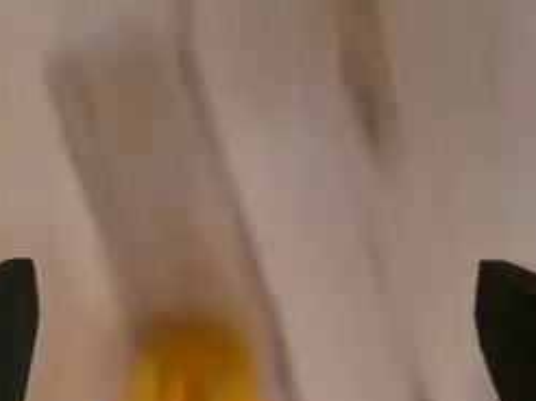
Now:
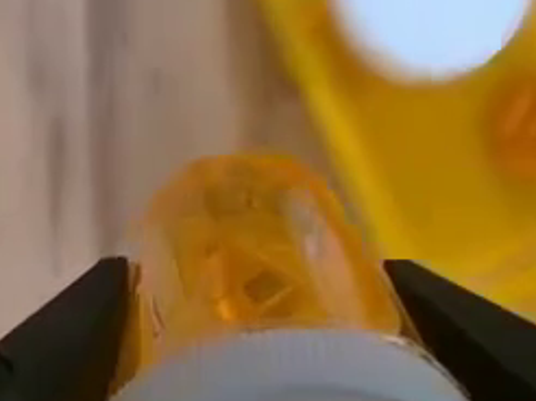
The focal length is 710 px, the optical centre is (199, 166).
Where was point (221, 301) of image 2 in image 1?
moved
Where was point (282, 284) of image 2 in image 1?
moved
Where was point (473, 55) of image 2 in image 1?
out of view
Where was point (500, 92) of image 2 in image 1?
out of view
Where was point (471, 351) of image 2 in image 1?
on the gripper
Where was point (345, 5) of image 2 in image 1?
out of view
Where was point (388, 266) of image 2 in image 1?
on the gripper
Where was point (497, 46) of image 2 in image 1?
out of view
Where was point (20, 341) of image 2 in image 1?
on the gripper
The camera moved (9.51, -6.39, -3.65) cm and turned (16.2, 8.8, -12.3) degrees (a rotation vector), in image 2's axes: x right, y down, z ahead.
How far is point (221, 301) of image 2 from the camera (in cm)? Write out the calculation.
Match in image 1: it moved, so can't triangulate
Estimated depth ≈ 7.4 cm
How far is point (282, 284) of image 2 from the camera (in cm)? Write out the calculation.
Match in image 1: it moved, so can't triangulate
Estimated depth ≈ 7.6 cm
